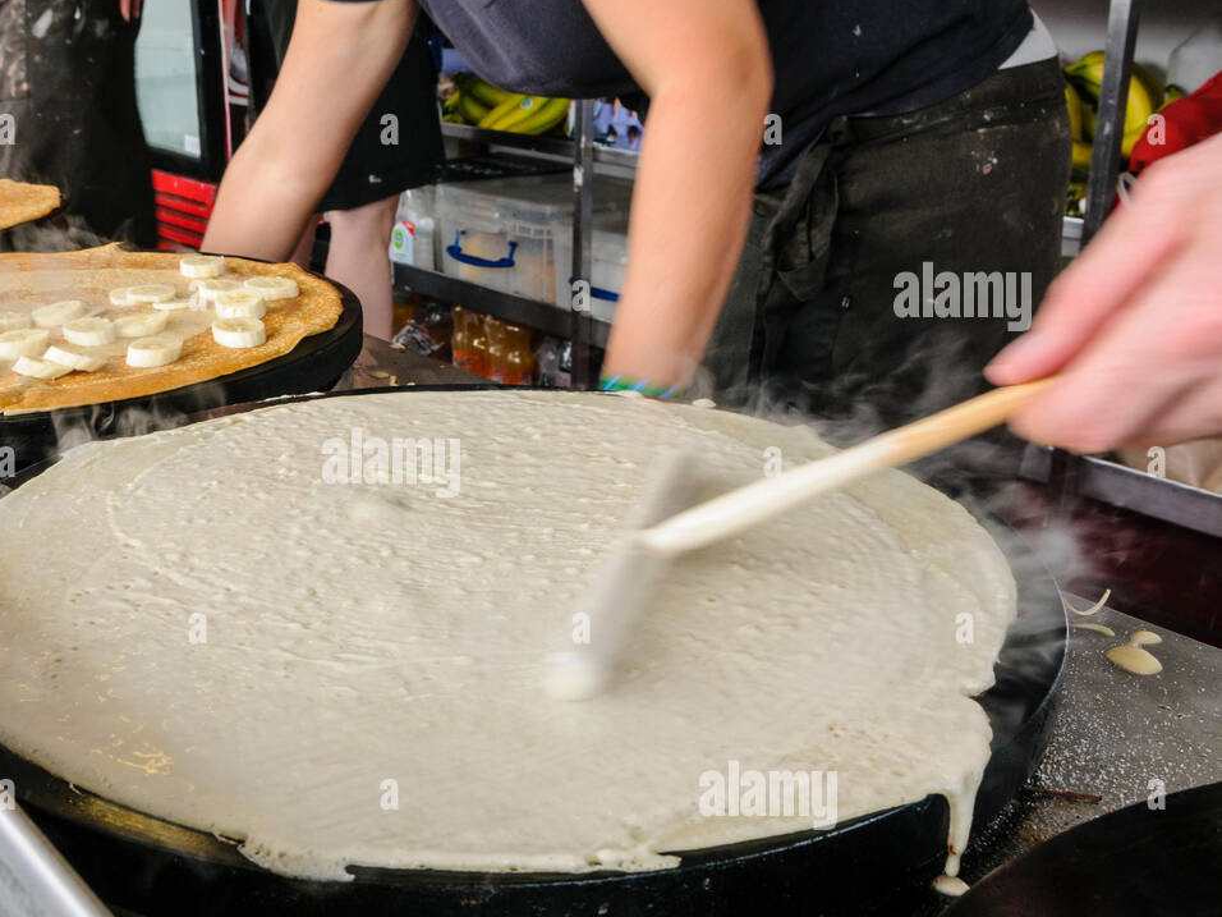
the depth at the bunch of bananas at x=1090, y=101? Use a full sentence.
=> The range from the camera to the bunch of bananas at x=1090, y=101 is 159.4 centimeters.
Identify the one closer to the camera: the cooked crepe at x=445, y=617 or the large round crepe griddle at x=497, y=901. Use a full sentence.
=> Between the cooked crepe at x=445, y=617 and the large round crepe griddle at x=497, y=901, the one closer to the camera is the large round crepe griddle.
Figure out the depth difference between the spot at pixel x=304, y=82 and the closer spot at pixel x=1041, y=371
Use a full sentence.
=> The difference in camera distance, the spot at pixel x=304, y=82 minus the spot at pixel x=1041, y=371, is 57.7 centimeters.
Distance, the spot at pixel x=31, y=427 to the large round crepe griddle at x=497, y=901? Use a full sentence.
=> The actual distance between the spot at pixel x=31, y=427 and the large round crepe griddle at x=497, y=901 is close to 38.5 centimeters.
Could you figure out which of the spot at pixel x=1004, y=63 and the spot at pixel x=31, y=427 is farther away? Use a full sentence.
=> Seen from the camera, of the spot at pixel x=1004, y=63 and the spot at pixel x=31, y=427 the further one is the spot at pixel x=1004, y=63.
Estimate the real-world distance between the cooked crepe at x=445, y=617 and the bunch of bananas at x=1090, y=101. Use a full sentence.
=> Measured in 3D, the distance from the cooked crepe at x=445, y=617 to the bunch of bananas at x=1090, y=101 is 116.9 centimeters.
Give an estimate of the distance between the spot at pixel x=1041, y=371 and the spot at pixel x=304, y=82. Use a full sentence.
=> From the spot at pixel x=1041, y=371 to the spot at pixel x=304, y=82 it is 67.5 centimeters.
